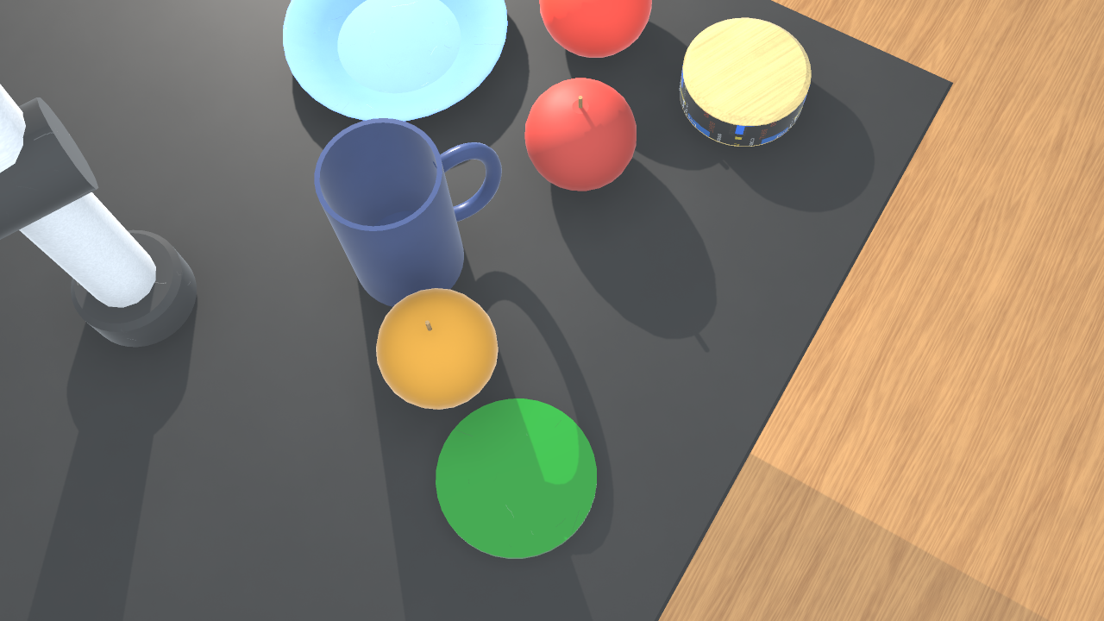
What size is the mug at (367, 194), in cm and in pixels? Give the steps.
Physical size ≈ 9.8 cm
Opposite edges: (314, 171), (459, 235)
Apparent size = √((459 − 314)² + (235 − 171)²) = 158 px
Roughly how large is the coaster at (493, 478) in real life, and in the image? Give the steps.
Physical size ≈ 9.6 cm
Opposite edges: (435, 478), (596, 478)
Apparent size = 596 − 435 = 161 px
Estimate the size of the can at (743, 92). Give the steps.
Physical size ≈ 8.8 cm
Opposite edges: (736, 146), (754, 18)
Apparent size = √((754 − 736)² + (146 − 18)²) = 129 px
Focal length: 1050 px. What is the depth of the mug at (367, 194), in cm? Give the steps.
Depth = focal length × physical size ÷ apparent size = 1050 × 9.8 ÷ 158 = 65.1 cm
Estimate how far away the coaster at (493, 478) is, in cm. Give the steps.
Depth = focal length × physical size ÷ apparent size = 1050 × 9.6 ÷ 161 = 62.6 cm
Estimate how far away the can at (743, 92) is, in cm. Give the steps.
Depth = focal length × physical size ÷ apparent size = 1050 × 8.8 ÷ 129 = 71.6 cm
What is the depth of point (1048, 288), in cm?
136.5
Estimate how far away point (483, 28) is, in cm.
74.1
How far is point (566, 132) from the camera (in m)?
0.649
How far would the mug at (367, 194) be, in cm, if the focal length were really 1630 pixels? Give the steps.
Depth = focal length × physical size ÷ apparent size = 1630 × 9.8 ÷ 158 = 101.1 cm
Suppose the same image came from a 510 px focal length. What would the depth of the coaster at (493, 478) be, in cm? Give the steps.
Depth = focal length × physical size ÷ apparent size = 510 × 9.6 ÷ 161 = 30.4 cm
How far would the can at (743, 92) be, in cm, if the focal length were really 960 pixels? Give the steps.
Depth = focal length × physical size ÷ apparent size = 960 × 8.8 ÷ 129 = 65.5 cm
